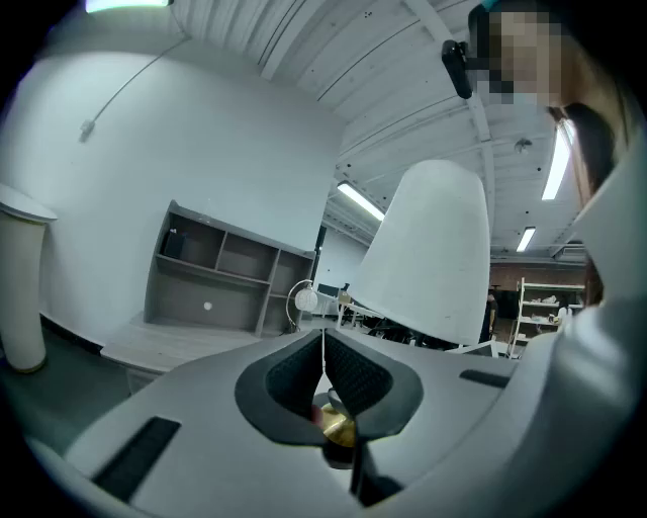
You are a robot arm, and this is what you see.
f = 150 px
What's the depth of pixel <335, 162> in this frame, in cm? about 126.9 centimetres
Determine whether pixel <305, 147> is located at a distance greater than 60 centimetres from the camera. yes
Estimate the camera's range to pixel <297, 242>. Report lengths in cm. about 104.5 centimetres
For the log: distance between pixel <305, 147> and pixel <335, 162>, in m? about 0.322 metres
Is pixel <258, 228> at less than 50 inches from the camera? yes
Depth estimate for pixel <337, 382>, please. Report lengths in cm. about 8.7 centimetres
